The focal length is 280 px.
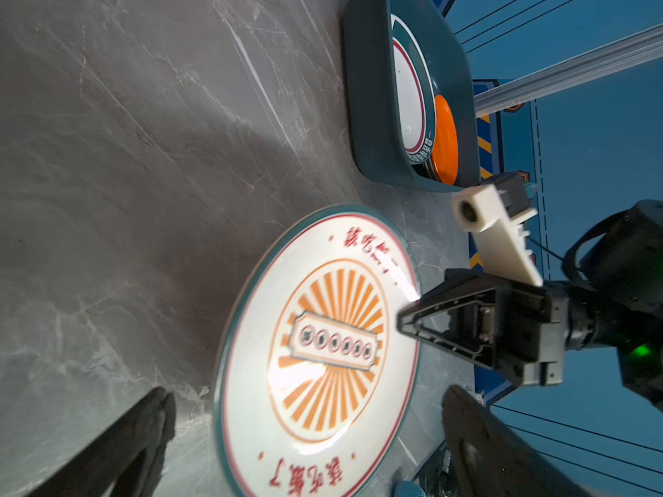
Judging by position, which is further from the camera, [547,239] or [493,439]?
[547,239]

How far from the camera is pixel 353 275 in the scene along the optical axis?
198mm

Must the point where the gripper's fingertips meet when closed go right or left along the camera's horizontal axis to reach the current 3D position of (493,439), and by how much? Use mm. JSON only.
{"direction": "right", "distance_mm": 52}

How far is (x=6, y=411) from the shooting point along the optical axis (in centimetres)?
12.0

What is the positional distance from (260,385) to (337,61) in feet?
1.143

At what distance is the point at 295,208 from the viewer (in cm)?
27.4

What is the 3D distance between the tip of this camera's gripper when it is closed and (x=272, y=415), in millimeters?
73

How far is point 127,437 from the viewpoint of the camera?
6.5cm

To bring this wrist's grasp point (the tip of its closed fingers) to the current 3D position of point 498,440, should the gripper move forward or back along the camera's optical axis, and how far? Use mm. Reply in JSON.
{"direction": "back", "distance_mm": 18}

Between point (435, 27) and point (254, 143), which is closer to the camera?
point (254, 143)

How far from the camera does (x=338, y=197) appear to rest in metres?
0.329

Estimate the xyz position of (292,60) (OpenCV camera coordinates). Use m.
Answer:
(-0.041, -0.181, 0.282)

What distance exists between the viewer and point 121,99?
0.162 metres

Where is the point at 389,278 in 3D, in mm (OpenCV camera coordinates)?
(44, 21, 223)

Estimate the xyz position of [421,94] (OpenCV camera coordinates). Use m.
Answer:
(0.137, -0.225, 0.445)

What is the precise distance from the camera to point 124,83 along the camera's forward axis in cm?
16.3

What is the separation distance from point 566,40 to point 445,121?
37.0cm

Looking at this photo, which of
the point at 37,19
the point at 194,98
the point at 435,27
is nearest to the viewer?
the point at 37,19

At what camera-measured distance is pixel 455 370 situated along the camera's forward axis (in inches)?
24.24

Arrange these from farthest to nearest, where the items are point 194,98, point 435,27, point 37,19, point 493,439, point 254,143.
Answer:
point 435,27
point 254,143
point 194,98
point 37,19
point 493,439

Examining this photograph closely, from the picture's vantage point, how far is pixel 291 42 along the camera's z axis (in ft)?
0.925

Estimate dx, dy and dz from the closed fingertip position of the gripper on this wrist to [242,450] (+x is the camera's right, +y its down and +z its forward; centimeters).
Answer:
(-3.4, 4.2, 3.8)

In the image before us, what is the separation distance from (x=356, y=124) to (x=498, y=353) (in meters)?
0.262

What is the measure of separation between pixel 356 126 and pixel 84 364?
324mm

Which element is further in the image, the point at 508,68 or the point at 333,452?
the point at 508,68

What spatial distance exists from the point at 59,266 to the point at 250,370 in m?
0.115

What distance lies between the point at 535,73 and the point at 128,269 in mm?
947
